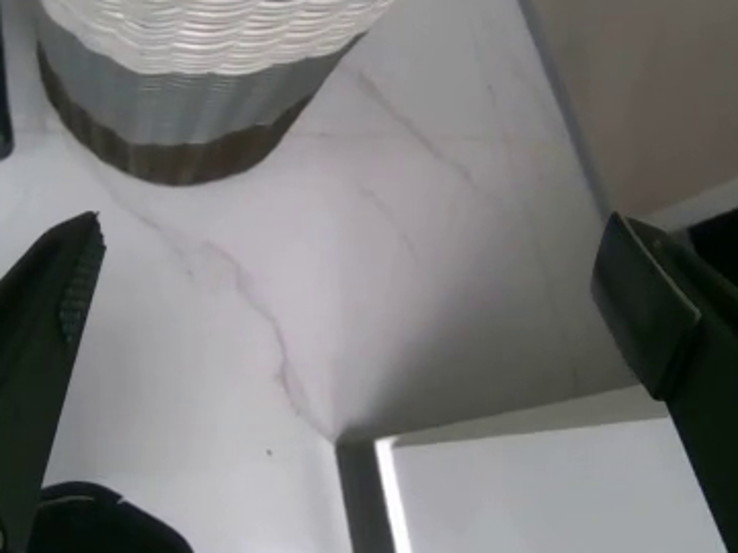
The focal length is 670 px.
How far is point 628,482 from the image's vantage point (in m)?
0.463

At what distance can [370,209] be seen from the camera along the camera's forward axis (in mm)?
907

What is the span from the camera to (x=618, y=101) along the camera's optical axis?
3.613 feet

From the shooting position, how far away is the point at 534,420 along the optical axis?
60.6 centimetres

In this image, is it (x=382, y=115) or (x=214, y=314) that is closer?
(x=214, y=314)

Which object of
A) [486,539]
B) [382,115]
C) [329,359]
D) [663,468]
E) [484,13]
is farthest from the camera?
[484,13]

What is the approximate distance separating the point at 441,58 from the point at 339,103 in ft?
0.746

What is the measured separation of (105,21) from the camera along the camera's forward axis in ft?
1.304

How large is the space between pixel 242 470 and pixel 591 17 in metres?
0.896

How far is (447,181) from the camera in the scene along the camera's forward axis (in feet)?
3.262

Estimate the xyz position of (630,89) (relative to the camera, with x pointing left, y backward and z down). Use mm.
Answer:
(-411, -1083, -298)

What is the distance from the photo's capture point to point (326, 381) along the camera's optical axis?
0.810m

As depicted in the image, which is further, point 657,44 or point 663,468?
point 657,44

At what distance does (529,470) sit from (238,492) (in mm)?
335

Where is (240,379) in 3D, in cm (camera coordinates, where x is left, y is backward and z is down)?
(14.8, -75.4, 11.8)

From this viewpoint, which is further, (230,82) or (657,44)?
(657,44)

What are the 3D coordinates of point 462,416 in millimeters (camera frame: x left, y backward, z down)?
(-121, -903, 185)

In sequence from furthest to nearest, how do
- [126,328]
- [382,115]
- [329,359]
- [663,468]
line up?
[382,115], [329,359], [126,328], [663,468]

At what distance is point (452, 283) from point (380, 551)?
0.378 m

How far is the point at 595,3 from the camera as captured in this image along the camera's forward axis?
43.22 inches

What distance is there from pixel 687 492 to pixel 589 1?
90.9 centimetres

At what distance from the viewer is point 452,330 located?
93.1 centimetres

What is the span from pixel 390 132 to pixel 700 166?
464 mm
